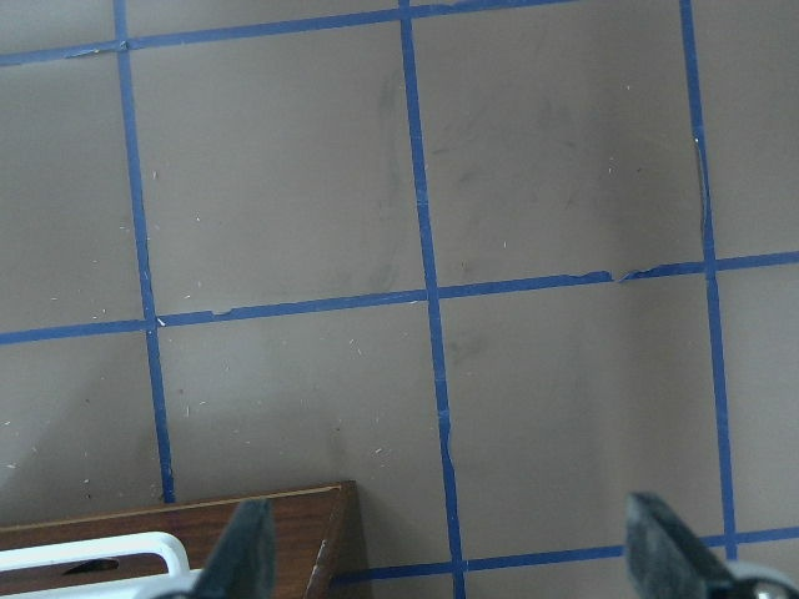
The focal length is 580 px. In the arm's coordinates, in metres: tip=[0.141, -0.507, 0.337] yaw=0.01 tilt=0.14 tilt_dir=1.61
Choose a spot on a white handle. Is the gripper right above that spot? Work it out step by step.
White handle: pixel (159, 543)
Going straight down, the gripper lands at: (421, 382)
Gap right in the image ~ -0.161 m
Gap up in the image ~ -0.076 m
Image right, in the arm's axes = (cos(yaw), sin(yaw)) = (cos(0.01), sin(0.01)) = (1.000, 0.010)
Image up, in the arm's axes = (-sin(yaw), cos(yaw)) = (-0.010, 1.000)
Move = gap right * image right + gap up * image up = -0.161 * (1.000, 0.010) + (-0.076) * (-0.010, 1.000) = (-0.160, -0.078) m
Goal = tip + move = (0.141, -0.507) + (-0.160, -0.078) = (-0.019, -0.585) m
Length of the move = sqrt((-0.160)**2 + (-0.078)**2) = 0.178 m
Lined up (within 0.02 m)? 0.178 >= 0.02, so no
